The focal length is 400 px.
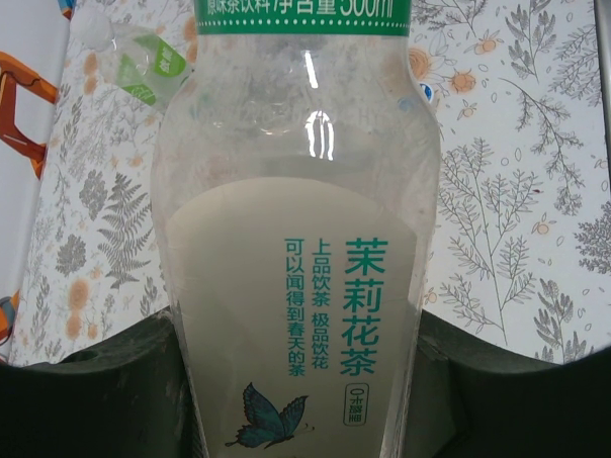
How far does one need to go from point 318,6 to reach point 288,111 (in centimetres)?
1.6

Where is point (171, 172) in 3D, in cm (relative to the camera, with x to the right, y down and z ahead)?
(-2.5, -1.1, 7.4)

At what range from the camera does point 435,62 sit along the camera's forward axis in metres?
0.373

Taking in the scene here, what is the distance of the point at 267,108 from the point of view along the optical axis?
6.7 cm

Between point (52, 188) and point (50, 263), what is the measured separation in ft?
0.382

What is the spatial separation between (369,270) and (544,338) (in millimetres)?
288

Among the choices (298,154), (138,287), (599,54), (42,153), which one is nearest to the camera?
(298,154)

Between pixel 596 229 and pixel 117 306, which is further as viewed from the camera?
pixel 117 306

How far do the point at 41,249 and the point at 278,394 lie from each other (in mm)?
616

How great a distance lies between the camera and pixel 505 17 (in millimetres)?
354

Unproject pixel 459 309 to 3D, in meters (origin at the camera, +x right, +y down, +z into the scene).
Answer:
(0.124, 0.065, 0.322)

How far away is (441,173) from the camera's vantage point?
13.80 inches

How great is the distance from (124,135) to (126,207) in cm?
10.6

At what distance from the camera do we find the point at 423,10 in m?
0.389

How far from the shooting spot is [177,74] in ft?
1.379

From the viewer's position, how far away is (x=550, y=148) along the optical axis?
1.045 ft

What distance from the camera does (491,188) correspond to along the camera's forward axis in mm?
331

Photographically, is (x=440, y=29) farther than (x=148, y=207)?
No

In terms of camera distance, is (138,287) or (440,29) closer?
(440,29)

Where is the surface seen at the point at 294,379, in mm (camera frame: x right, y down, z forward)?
(-2, 30, 79)

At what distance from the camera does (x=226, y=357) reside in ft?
0.263

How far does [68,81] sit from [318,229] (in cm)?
71.7

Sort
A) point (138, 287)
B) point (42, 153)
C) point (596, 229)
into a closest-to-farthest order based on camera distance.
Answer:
point (596, 229), point (138, 287), point (42, 153)
